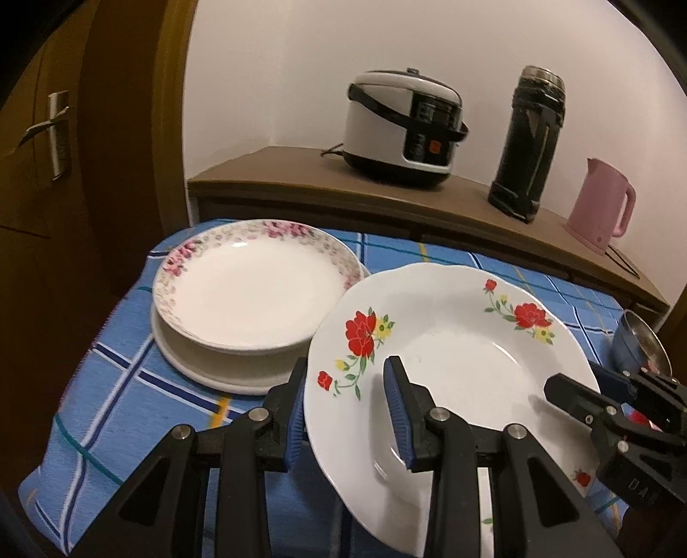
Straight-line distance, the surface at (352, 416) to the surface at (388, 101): 41 centimeters.
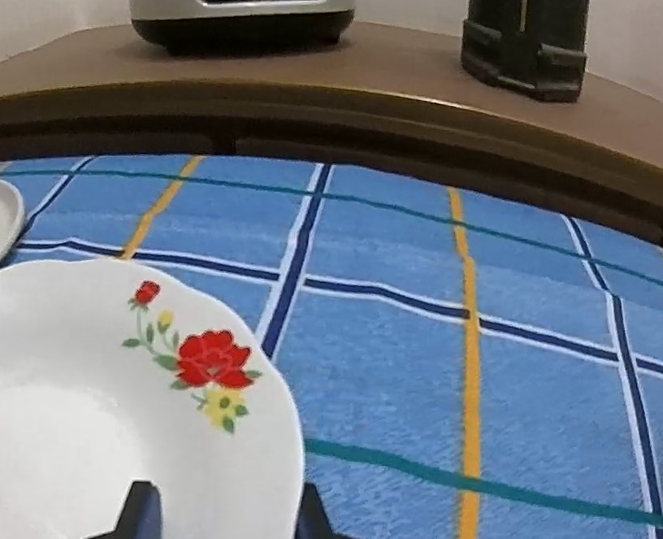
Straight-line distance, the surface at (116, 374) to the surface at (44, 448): 3 centimeters.
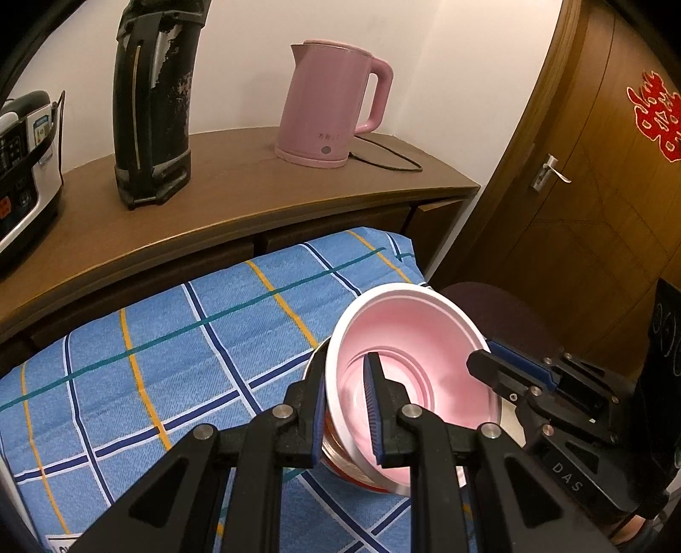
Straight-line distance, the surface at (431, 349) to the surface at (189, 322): 21 centimeters.
